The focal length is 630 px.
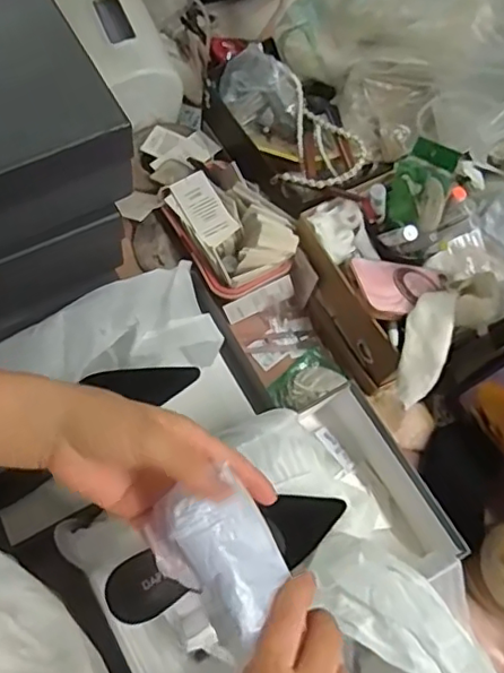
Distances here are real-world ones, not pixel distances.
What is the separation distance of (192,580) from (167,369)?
256mm

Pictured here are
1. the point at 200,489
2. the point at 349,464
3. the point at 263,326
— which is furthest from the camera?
the point at 263,326

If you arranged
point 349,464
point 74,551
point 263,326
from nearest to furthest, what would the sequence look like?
point 74,551, point 349,464, point 263,326

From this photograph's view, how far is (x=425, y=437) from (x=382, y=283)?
172 mm

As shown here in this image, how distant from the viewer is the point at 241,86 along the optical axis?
0.72 meters

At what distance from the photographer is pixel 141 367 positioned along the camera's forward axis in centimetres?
60.6

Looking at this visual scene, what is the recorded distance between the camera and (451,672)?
19.21 inches

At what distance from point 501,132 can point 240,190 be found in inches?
10.05

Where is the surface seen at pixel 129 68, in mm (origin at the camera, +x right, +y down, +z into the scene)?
(-138, -299, 676)

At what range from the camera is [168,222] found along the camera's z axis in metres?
0.70

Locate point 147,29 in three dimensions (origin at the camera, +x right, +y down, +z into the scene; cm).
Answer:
(-12.0, -34.7, 68.6)

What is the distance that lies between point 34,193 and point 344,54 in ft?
1.39

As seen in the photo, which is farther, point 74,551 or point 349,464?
point 349,464

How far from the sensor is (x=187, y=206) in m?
0.68

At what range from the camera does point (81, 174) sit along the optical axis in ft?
1.59

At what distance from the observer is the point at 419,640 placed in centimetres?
49.6

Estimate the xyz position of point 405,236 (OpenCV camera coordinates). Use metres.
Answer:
(0.142, -0.097, 0.612)

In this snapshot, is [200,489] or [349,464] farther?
[349,464]

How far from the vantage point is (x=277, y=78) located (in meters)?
0.69

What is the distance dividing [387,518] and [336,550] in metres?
0.09

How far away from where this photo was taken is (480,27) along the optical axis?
0.65 metres

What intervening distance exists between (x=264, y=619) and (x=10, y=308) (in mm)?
366

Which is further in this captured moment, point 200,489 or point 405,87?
point 405,87
